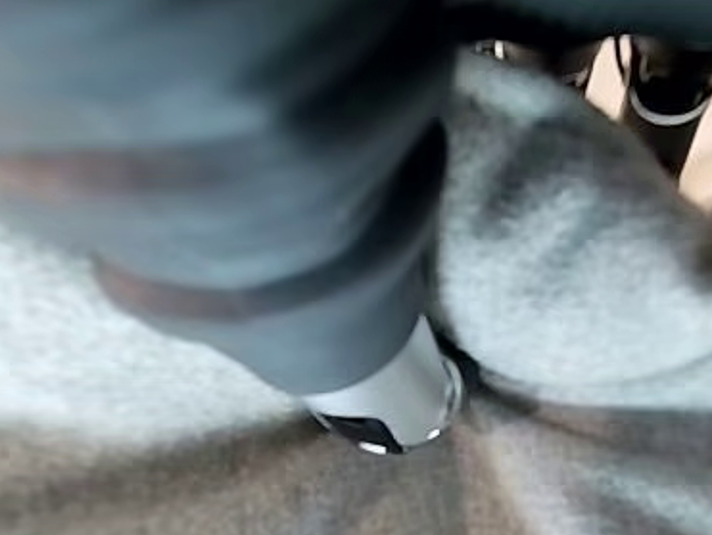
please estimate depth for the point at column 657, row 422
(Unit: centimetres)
roughly 9.9 centimetres
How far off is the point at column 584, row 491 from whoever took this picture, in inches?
roughly 3.8 inches
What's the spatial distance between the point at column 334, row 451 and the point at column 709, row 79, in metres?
roughly 0.097 metres
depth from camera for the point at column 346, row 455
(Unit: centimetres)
roughly 10.5 centimetres
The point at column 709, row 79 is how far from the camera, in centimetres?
roughly 11.4 centimetres
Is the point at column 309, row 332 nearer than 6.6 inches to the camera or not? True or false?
true
